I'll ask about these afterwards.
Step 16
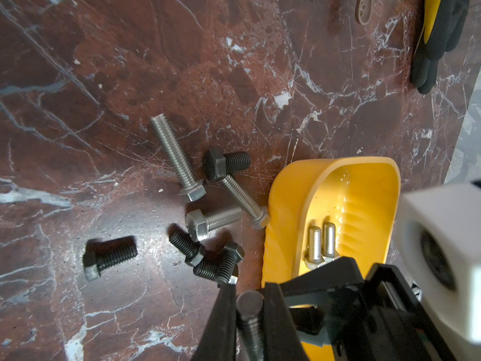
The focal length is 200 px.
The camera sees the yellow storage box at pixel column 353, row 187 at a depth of twenty-seven centimetres.
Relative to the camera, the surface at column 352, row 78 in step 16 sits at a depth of twenty-five centimetres.
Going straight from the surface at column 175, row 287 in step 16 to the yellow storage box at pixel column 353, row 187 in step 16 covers twenty-five centimetres.
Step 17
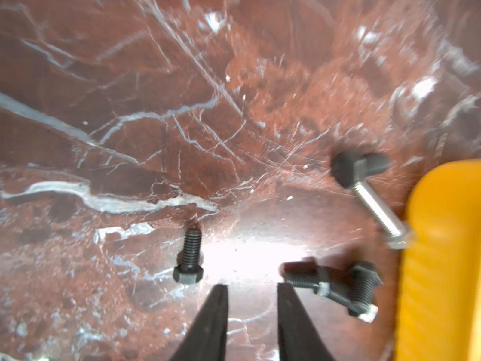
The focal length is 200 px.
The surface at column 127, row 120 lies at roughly thirteen centimetres from the camera.
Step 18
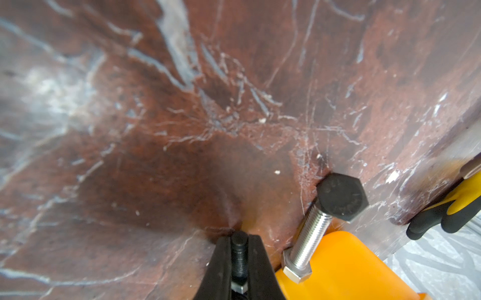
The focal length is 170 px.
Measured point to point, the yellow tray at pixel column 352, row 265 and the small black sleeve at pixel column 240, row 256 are ten centimetres apart.
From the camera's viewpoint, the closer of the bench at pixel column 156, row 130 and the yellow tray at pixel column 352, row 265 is the bench.
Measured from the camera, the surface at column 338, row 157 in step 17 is fifteen centimetres away.
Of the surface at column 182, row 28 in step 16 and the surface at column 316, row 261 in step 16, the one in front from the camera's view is the surface at column 182, row 28 in step 16.
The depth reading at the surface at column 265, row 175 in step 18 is eight centimetres.
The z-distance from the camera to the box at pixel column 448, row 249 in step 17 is thirteen centimetres.
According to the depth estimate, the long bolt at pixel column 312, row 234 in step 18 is twelve centimetres from the camera.
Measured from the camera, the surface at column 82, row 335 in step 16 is sixteen centimetres away.
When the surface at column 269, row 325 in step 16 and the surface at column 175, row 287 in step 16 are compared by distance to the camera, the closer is the surface at column 269, row 325 in step 16.
